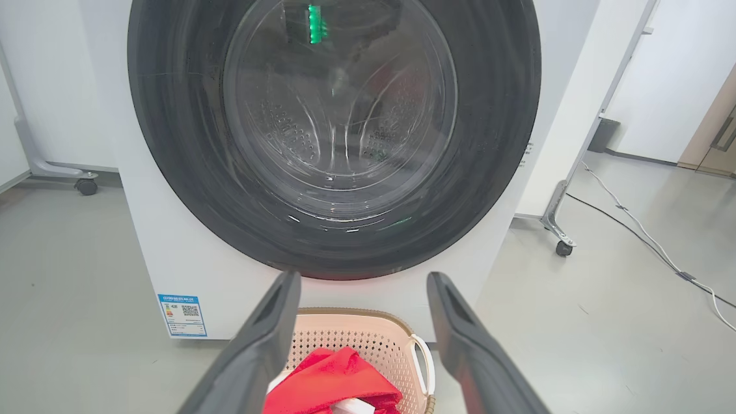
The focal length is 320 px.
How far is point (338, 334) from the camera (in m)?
0.55
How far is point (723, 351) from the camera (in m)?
0.78
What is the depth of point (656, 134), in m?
2.46
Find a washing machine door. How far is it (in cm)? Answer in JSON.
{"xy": [166, 131], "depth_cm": 37.1}
